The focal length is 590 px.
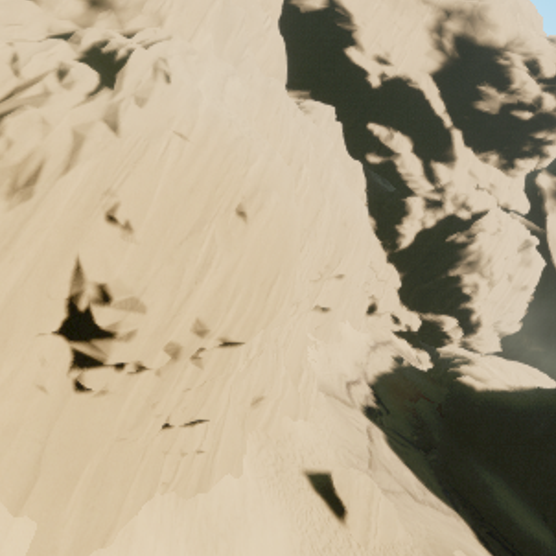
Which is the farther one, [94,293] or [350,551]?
[350,551]

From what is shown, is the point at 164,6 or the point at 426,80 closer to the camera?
the point at 164,6

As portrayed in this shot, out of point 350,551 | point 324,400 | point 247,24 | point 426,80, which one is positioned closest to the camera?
point 350,551

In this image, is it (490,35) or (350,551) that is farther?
(490,35)

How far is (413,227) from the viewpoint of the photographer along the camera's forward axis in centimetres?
5926

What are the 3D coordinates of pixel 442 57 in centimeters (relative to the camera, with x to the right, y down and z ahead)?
(1910, -2542, 6433)

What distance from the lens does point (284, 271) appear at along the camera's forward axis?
1863 centimetres

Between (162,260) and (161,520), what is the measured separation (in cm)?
793

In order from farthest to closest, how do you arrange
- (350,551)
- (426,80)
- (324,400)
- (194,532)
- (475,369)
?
(426,80), (475,369), (324,400), (350,551), (194,532)

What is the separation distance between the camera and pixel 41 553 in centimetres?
1369

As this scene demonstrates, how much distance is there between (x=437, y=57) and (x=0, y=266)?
62009 mm

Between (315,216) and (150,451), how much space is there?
19503mm

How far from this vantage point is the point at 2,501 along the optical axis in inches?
519

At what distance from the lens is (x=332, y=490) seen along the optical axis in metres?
28.7

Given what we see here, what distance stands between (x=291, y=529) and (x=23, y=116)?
18.5 metres

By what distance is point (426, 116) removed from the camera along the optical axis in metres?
61.4

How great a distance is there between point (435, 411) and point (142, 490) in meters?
32.6

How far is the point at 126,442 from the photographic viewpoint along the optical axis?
15920mm

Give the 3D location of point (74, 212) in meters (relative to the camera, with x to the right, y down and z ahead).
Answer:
(-4.88, -1.64, 14.09)

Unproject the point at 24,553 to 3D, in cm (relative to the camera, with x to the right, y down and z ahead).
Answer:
(-516, 540, 1342)

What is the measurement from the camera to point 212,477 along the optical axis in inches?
851

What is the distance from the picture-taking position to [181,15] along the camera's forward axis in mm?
20766

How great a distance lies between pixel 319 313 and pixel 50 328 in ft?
100
